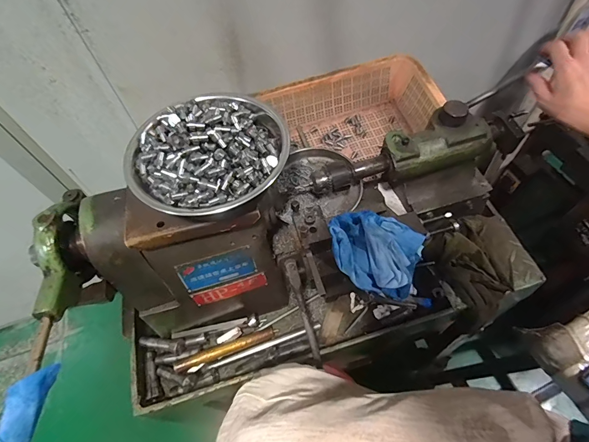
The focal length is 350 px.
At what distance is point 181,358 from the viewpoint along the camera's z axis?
0.578 metres

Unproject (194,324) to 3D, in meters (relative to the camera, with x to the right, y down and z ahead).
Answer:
(-0.165, 0.171, 0.584)

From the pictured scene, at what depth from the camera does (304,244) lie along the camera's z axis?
0.426 meters

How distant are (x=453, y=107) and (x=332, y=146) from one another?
31.8 cm

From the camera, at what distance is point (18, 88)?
69.3 centimetres

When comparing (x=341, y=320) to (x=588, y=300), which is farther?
(x=588, y=300)

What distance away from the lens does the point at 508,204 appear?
45.23 inches

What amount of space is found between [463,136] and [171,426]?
1319 mm

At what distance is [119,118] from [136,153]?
492 millimetres

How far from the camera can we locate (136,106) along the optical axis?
0.782m

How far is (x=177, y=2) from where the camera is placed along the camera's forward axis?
2.127 feet

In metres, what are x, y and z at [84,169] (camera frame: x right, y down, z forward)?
(-0.515, -0.127, 0.880)

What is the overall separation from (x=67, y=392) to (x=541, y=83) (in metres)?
1.527

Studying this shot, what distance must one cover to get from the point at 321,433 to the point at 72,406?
1230 mm

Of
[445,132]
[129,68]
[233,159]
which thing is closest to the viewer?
[233,159]

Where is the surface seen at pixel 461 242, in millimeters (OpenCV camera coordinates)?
(278, 36, 576)

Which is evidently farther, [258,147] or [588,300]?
[588,300]

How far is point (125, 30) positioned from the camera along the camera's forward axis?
0.660 m

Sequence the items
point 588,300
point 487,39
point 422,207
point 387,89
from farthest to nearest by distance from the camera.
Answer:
point 487,39, point 588,300, point 387,89, point 422,207

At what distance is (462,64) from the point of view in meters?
1.137

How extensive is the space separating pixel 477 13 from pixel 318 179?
0.891 m

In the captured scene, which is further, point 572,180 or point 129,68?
point 572,180

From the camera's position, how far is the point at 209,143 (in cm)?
35.9
